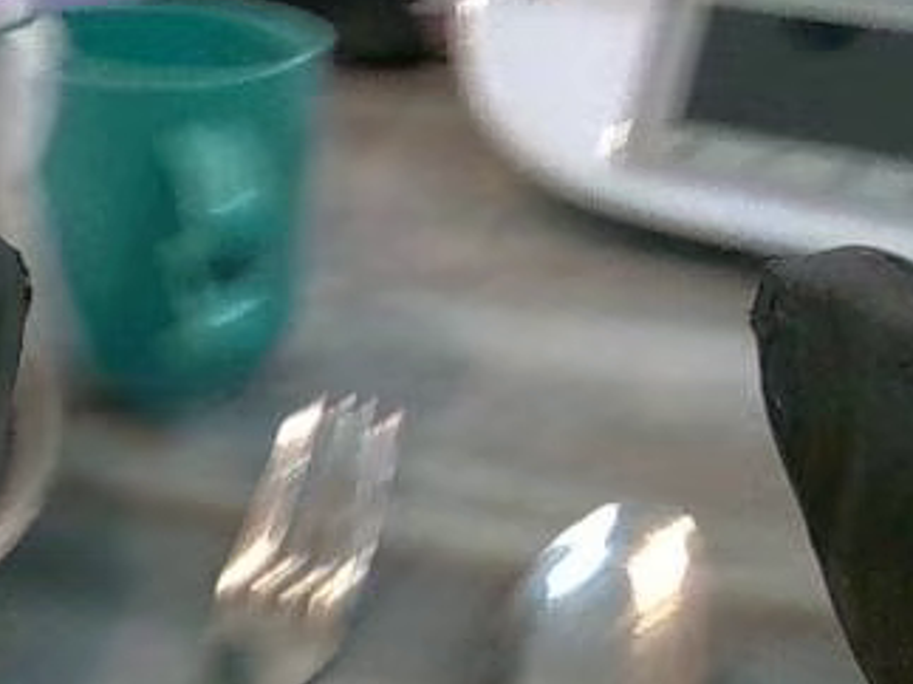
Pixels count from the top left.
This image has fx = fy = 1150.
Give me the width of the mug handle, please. 2.2 cm
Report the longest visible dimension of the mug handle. 5.0 cm
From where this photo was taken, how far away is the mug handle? 23.1 cm
